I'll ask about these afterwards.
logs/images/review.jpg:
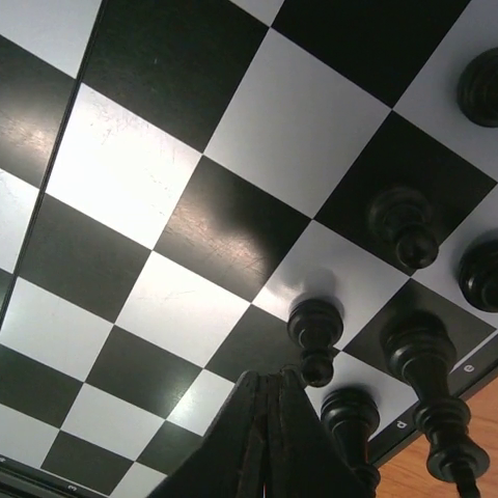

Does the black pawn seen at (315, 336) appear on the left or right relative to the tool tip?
right
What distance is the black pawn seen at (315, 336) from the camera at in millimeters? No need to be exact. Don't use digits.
one hundred ten millimetres
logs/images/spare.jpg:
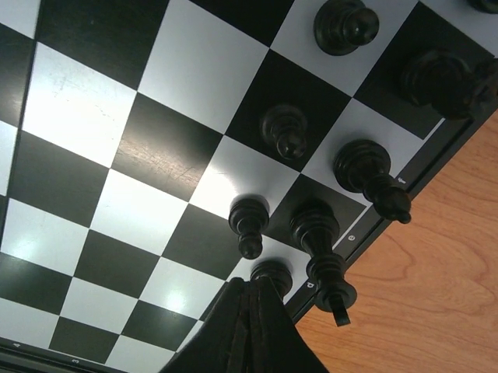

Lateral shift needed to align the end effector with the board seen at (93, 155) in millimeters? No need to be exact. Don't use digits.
left: fifty-eight millimetres
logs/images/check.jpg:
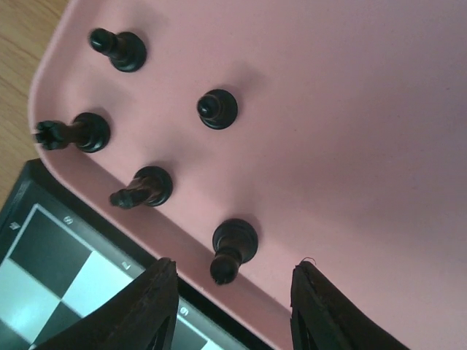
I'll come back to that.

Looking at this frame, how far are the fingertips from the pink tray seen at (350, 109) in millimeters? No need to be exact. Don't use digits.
seventy-four millimetres
